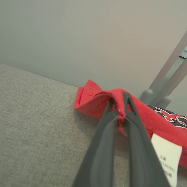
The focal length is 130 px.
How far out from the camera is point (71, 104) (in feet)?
0.560

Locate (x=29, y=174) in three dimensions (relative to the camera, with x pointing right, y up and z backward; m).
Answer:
(-0.047, -0.060, -0.103)

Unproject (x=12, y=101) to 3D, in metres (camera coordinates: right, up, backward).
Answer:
(-0.086, -0.008, -0.152)

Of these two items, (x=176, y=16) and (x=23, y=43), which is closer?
(x=176, y=16)

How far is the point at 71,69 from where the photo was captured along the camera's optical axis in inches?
18.96

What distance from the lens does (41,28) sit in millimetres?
411

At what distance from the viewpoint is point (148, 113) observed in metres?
0.110

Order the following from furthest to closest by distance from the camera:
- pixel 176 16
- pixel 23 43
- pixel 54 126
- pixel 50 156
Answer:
pixel 23 43 > pixel 176 16 > pixel 54 126 > pixel 50 156

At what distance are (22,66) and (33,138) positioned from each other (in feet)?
1.503

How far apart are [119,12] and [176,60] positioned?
24.5cm

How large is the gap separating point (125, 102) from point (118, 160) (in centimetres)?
7.3

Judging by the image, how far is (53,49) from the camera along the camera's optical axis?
448 millimetres

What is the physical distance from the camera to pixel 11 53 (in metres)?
0.484

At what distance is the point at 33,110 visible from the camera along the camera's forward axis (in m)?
0.148

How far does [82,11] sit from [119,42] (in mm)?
137

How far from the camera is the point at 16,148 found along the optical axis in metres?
0.115

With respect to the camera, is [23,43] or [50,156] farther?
[23,43]
